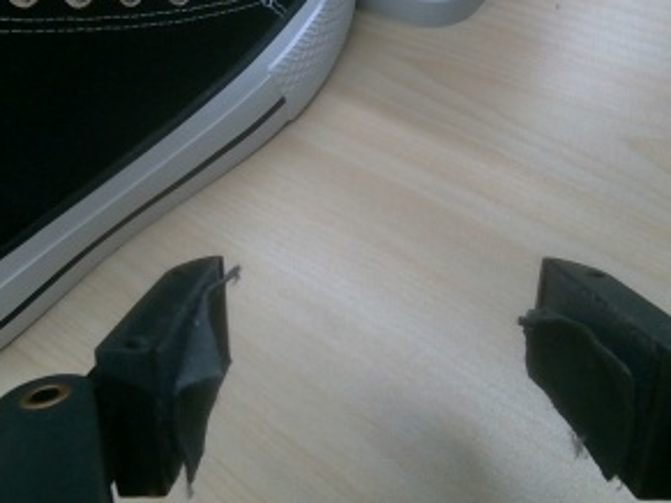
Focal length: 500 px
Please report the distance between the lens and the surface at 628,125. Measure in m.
0.194 m or so.
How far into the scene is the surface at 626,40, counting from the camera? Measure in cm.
Roughly 21.7 cm from the viewpoint.
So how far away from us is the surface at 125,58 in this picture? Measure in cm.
Its depth is about 14.4 cm.
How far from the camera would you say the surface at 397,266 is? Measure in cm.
It's roughly 17.2 cm from the lens.
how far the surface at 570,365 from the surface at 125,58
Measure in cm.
Roughly 13.8 cm in a straight line.
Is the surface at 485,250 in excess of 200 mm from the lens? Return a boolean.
false
